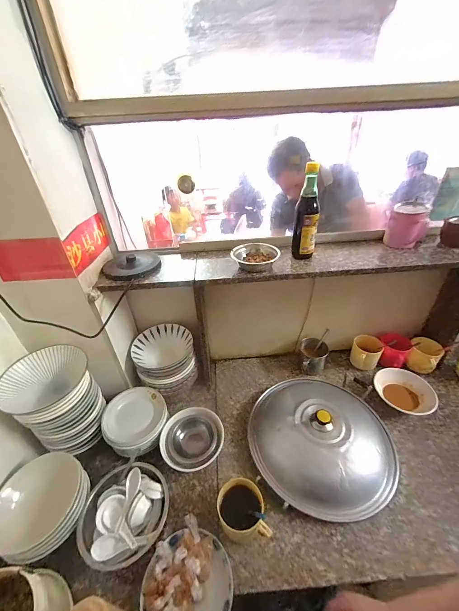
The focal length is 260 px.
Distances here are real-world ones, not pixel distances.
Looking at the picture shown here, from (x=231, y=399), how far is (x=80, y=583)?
53.4cm

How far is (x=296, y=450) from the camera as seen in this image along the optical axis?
0.65 metres

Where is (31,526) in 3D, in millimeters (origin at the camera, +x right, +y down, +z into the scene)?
(-408, 458, 533)

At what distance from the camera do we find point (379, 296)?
0.90 m

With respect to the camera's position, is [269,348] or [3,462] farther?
[269,348]

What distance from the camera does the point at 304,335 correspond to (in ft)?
3.16

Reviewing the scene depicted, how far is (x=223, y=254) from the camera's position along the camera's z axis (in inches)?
30.46

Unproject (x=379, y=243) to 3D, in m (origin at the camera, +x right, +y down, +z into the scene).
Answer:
(0.458, -0.191, 0.788)

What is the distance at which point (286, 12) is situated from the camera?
21.69 inches

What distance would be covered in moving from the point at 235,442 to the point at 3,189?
0.83 meters

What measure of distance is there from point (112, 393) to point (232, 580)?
550 mm

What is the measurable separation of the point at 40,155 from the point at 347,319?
0.98 meters

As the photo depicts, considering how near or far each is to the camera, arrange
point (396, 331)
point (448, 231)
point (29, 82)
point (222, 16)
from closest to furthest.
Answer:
1. point (29, 82)
2. point (222, 16)
3. point (448, 231)
4. point (396, 331)

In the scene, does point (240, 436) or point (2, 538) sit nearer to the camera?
point (2, 538)

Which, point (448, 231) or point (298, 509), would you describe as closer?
point (298, 509)

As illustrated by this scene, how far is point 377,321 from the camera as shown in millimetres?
979

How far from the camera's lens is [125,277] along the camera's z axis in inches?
26.77

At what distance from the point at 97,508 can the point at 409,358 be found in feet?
3.47

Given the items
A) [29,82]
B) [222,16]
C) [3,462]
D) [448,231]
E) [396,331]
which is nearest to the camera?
[29,82]

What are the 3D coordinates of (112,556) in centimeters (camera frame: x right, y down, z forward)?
(-24.7, 52.9, 54.3)

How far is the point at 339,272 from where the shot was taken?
0.69 m

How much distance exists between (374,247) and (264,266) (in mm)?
359

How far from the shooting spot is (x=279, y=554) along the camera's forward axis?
557 mm
